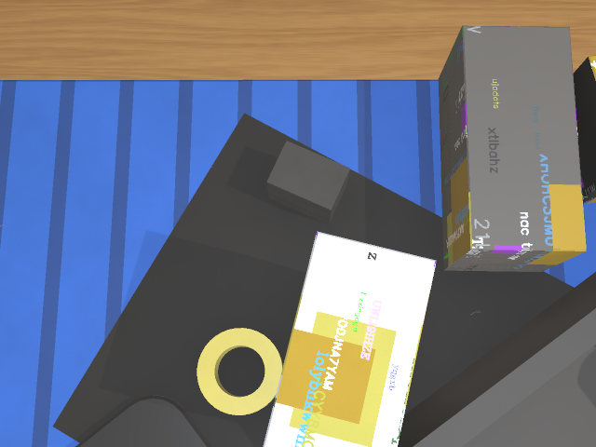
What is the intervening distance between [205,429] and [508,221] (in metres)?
0.23

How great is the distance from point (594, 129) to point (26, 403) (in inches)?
15.76

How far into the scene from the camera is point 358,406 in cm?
30.9

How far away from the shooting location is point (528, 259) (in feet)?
1.40

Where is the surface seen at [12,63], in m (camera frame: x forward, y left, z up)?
(1.438, 0.587, 0.328)

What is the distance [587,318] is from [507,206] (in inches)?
3.24

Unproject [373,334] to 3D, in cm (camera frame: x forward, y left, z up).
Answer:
(31.6, -3.4, -5.0)

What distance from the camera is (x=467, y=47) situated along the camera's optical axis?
425mm

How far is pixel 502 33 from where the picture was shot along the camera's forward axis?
0.43 m

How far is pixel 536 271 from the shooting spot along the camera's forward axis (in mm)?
472

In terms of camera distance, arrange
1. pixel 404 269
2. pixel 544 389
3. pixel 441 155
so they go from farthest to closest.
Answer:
pixel 441 155
pixel 544 389
pixel 404 269

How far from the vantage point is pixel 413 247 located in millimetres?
479

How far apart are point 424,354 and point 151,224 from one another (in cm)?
20.5

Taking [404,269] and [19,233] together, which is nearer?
[404,269]

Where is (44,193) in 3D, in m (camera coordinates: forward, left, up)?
(0.489, 0.178, 0.021)

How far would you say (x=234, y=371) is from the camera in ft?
1.51

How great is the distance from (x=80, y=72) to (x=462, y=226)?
3.907 ft

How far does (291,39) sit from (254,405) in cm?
112.2

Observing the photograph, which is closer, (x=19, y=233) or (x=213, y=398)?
(x=213, y=398)

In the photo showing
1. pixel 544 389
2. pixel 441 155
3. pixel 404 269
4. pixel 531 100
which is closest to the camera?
pixel 404 269

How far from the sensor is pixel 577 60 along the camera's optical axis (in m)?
1.43

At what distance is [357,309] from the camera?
0.32 metres
